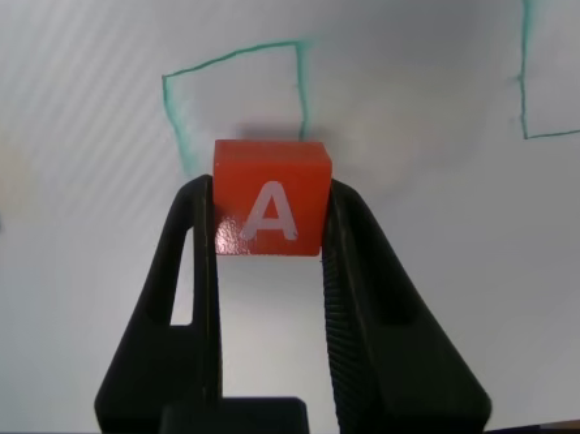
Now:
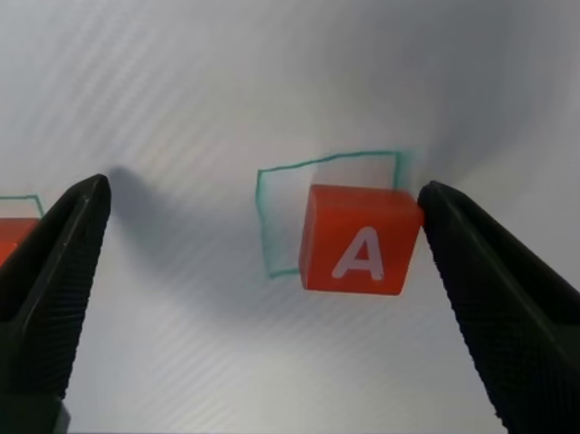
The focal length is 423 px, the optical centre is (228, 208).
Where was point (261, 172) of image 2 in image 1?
[165, 78]
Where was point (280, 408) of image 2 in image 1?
[230, 330]
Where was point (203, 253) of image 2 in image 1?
[124, 172]
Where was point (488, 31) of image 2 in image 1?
out of view
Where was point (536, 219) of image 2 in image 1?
[445, 101]
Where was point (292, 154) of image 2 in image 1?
[192, 55]
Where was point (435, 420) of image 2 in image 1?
hidden
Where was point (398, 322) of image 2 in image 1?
hidden
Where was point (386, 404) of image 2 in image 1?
hidden
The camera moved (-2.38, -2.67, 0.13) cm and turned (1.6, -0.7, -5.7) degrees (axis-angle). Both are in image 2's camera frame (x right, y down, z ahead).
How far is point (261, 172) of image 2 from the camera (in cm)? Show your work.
In image 1: (165, 78)
Lens distortion: small
Corrected for the turn = (165, 78) rotated by (-1.6, 0.7, 5.7) degrees = (183, 86)
Disparity in y = 86 − 172 = -86 px
Pixels from centre = 86 − 208 = -122 px
Depth = (focal length × move down − pixels from centre × move ahead) ÷ disparity = (423 × (-2.67) − (-122) × 0.13) ÷ (-86) = (-1129.41 − (-15.86)) ÷ (-86) = -1113.55 ÷ (-86) = 12.9 cm
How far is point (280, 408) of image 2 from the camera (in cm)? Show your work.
In image 1: (230, 330)
Lens distortion: small
Corrected for the turn = (230, 330) rotated by (-1.6, 0.7, 5.7) degrees = (222, 343)
Disparity in y = 343 − 408 = -65 px
Pixels from centre = 343 − 208 = 135 px
Depth = (focal length × move down − pixels from centre × move ahead) ÷ disparity = (423 × (-2.67) − 135 × 0.13) ÷ (-65) = (-1129.41 − 17.55) ÷ (-65) = -1146.96 ÷ (-65) = 17.6 cm
